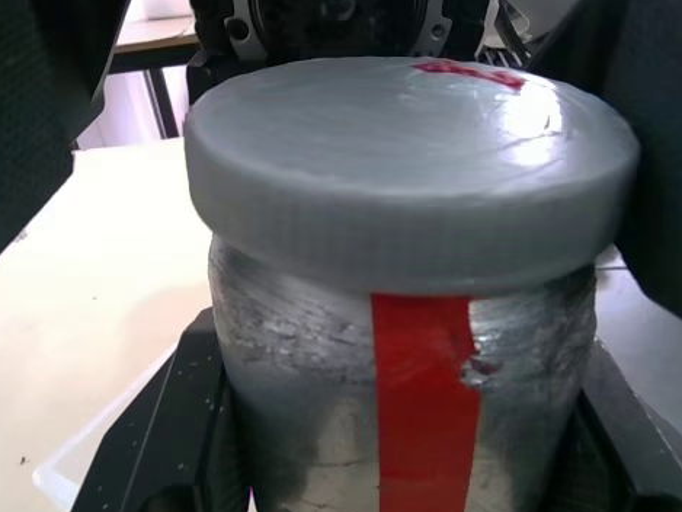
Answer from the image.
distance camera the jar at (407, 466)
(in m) 0.061 metres
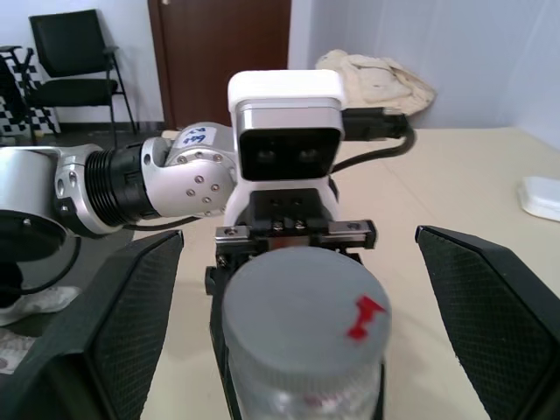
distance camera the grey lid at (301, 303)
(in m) 0.083 metres
